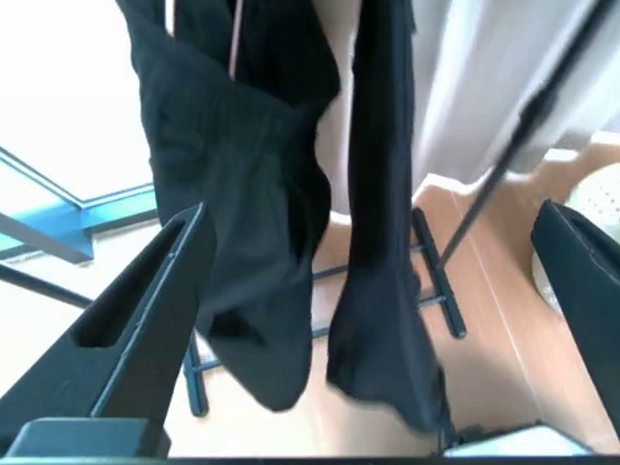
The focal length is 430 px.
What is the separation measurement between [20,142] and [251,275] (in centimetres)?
105.6

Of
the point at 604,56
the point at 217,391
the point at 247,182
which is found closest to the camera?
the point at 247,182

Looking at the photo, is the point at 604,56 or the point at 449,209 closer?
the point at 604,56

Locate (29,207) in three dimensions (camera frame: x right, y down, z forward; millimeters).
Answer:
(-741, -65, 1199)

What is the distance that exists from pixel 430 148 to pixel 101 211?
1.03m

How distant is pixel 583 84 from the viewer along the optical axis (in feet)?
2.64

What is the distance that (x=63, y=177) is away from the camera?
1.27 meters

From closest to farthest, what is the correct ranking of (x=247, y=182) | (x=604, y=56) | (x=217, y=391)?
(x=247, y=182) < (x=604, y=56) < (x=217, y=391)

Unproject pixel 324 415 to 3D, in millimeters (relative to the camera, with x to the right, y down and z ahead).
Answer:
(42, 494, 1156)

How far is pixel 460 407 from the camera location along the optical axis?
1.11 metres

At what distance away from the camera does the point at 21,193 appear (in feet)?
3.96

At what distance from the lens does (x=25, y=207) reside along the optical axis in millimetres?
1194

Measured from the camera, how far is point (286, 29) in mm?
369

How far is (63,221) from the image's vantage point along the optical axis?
128.9 centimetres

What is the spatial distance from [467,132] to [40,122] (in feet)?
3.31

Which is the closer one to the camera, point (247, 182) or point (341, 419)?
point (247, 182)

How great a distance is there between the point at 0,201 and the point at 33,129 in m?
0.23

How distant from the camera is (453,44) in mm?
718

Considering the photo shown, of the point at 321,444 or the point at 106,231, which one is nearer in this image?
the point at 321,444

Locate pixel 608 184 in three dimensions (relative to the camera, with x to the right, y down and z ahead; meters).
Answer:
(0.780, -0.127, 1.053)

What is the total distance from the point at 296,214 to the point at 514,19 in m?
0.57

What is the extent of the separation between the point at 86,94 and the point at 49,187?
0.40m

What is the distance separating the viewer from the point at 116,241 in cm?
143.1
